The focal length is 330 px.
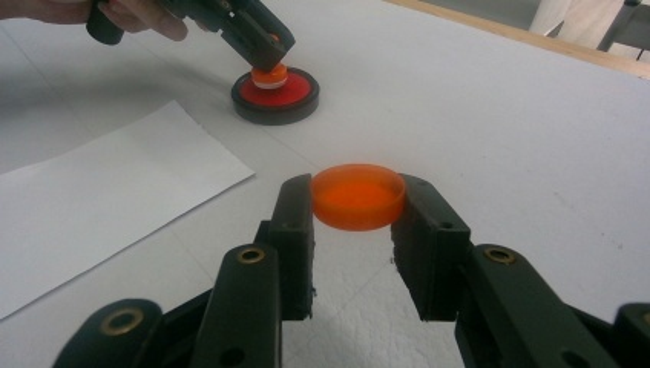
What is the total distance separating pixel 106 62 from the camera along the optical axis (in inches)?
12.51

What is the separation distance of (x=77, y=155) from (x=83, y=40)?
0.207m

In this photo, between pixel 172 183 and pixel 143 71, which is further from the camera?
pixel 143 71

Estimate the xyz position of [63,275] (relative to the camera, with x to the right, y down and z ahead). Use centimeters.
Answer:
(-12.4, 4.4, 15.8)

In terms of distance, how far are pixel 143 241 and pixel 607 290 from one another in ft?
0.751

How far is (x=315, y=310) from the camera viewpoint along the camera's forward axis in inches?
5.82

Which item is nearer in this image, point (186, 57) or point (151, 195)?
point (151, 195)

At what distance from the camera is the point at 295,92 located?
25.7cm

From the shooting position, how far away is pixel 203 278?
158mm

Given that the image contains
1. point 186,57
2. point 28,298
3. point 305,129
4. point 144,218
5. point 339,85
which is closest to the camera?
point 28,298

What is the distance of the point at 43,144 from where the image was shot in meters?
0.228

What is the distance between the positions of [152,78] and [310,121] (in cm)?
15.7

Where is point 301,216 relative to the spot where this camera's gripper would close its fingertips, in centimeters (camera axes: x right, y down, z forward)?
(-1.4, 0.1, -3.4)

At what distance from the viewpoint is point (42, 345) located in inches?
5.34

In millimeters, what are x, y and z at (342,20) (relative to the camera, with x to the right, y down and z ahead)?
(22, -192, 392)

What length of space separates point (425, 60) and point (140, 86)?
0.260 meters

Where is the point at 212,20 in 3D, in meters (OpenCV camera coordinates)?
(-0.071, -0.103, 0.209)

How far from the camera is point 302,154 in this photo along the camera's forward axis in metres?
0.223

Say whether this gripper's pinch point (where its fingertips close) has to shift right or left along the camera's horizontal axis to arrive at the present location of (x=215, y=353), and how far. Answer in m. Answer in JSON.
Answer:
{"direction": "left", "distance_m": 0.024}

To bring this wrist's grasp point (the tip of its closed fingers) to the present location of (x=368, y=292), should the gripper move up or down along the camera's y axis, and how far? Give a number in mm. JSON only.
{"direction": "down", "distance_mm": 44}

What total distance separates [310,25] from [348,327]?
0.343 m

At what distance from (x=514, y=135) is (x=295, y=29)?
0.840 ft

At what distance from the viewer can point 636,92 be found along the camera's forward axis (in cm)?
28.3

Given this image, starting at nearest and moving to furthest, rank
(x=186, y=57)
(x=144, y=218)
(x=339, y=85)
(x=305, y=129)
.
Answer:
(x=144, y=218) < (x=305, y=129) < (x=339, y=85) < (x=186, y=57)

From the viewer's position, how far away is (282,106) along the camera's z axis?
0.243 m

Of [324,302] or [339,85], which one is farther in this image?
[339,85]

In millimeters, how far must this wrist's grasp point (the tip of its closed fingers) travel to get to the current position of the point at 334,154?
114
